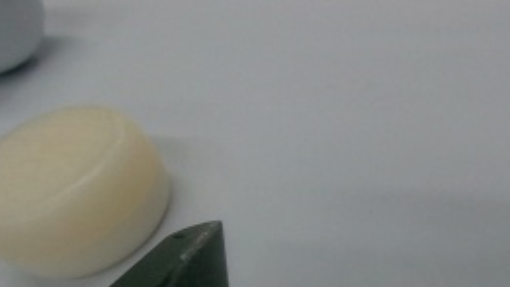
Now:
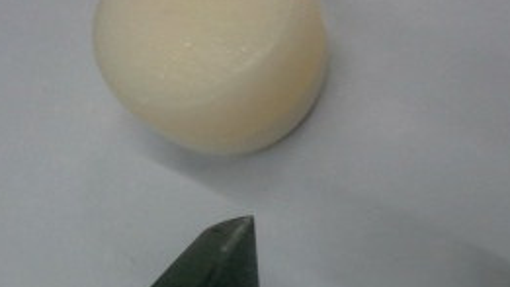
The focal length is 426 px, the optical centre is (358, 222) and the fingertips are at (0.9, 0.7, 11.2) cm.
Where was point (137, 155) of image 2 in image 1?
out of view
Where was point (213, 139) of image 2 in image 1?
[57, 253]
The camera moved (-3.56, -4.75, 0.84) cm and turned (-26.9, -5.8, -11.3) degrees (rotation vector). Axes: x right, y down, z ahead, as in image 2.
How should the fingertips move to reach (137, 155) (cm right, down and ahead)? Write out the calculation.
Same point in image 1: out of view, so can't triangulate
Depth ~ 14.8 cm
Right of the camera = (x - centre x) * depth / focal length = (137 - 358) * 14.8 / 426 = -7.7 cm
Down from the camera = (y - centre y) * depth / focal length = (155 - 222) * 14.8 / 426 = -2.3 cm
From the fingertips = (right, down, depth) - fingertips = (-7.7, -2.3, 14.8) - (0.9, 0.7, 11.2) = (-8.6, -3.0, 3.6) cm
Is that point where the fingertips would close? no
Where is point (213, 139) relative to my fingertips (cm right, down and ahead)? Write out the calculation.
Same point in image 1: (57, 253)
Lens distortion: small
With the camera's turn undone = (57, 253) rotated by (26.9, 5.8, 11.3) degrees = (109, -12)
Shift in y = -12 - 139 = -151 px
Pixels from centre = -12 - 222 = -234 px
Depth = (focal length * move down - pixels from centre * move ahead) / shift = (426 * (-4.75) - (-234) * 0.84) / (-151) = (-2023.5 - (-196.56)) / (-151) = -1826.94 / (-151) = 12.1 cm
Right of the camera = (x - centre x) * depth / focal length = (213 - 358) * 12.1 / 426 = -4.1 cm
Down from the camera = (y - centre y) * depth / focal length = (139 - 222) * 12.1 / 426 = -2.4 cm
From the fingertips = (right, down, depth) - fingertips = (-4.1, -2.4, 12.1) - (0.9, 0.7, 11.2) = (-5.0, -3.1, 0.9) cm
Is that point where the fingertips would close? no
